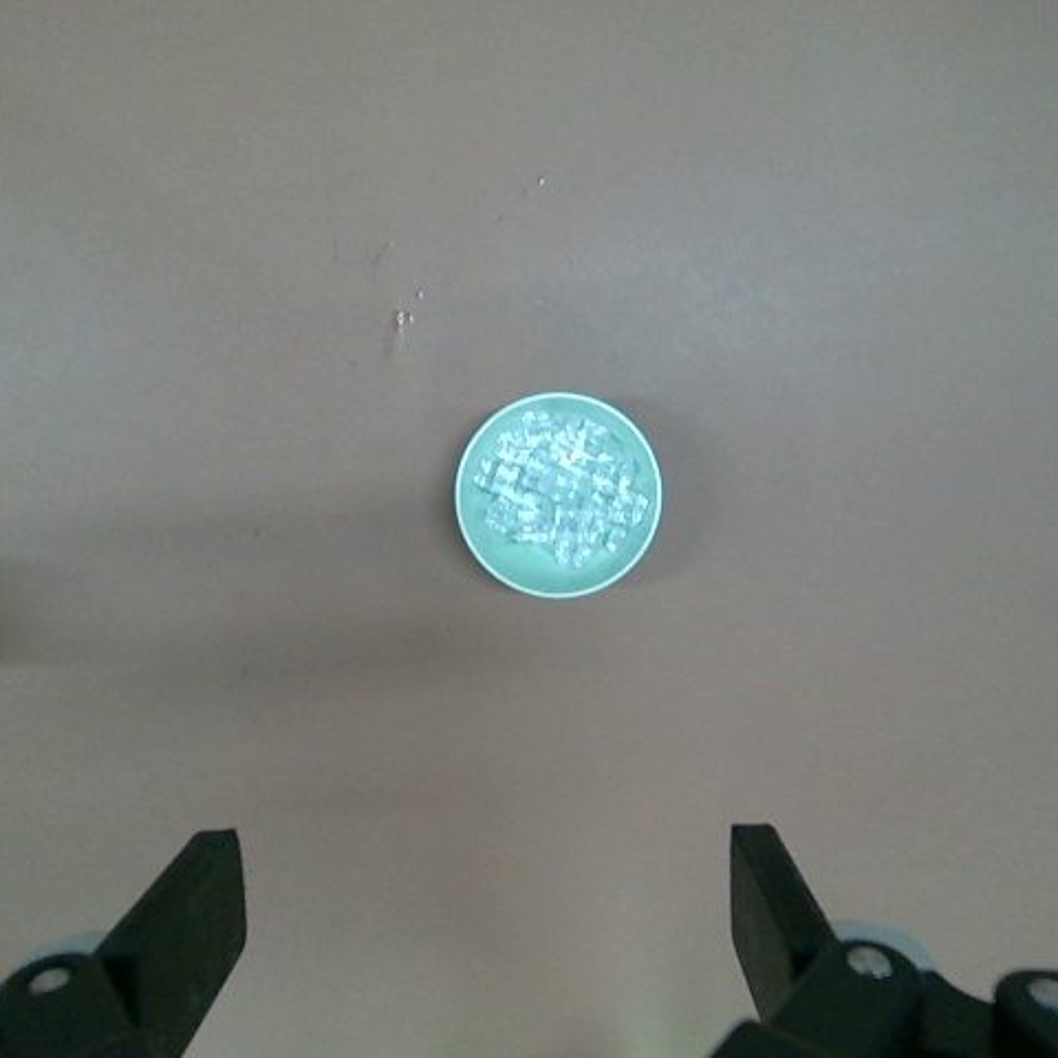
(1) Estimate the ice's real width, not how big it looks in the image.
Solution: 4.3 inches
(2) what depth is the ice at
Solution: 23.1 inches
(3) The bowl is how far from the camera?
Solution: 22.9 inches
